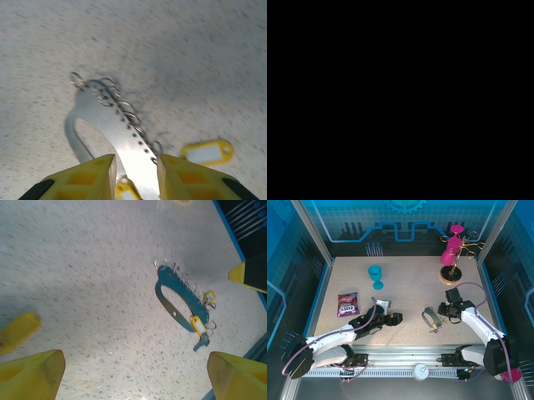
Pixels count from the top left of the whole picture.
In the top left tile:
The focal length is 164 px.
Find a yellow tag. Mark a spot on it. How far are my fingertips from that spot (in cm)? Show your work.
Where the fingertips would meet: at (136, 162), depth ≈ 9.3 cm
Yellow tag: at (207, 152), depth ≈ 15.7 cm
Forward = object depth - fingertip depth = 15.7 - 9.3 = 6.4 cm
Right of the fingertips ≈ 7.0 cm
Down from the fingertips ≈ 1.5 cm
Distance = √(forward² + right² + down²) = √(6.4² + 7.0² + 1.5²) = 9.6 cm
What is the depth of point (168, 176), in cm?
6.5
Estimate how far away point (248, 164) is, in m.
0.149
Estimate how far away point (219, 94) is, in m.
0.153
